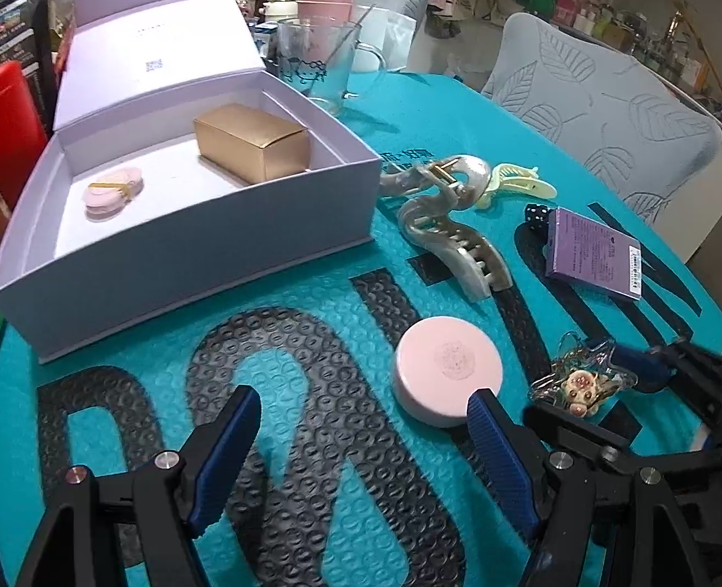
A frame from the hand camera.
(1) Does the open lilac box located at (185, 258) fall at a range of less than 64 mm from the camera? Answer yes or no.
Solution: no
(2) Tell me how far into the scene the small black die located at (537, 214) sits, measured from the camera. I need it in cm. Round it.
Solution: 23 cm
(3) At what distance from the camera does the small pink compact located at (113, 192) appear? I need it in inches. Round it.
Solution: 8 in
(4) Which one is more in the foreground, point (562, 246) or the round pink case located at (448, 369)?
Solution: the round pink case located at (448, 369)
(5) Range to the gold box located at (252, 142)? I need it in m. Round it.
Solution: 0.20 m
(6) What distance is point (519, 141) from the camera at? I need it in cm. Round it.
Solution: 37 cm
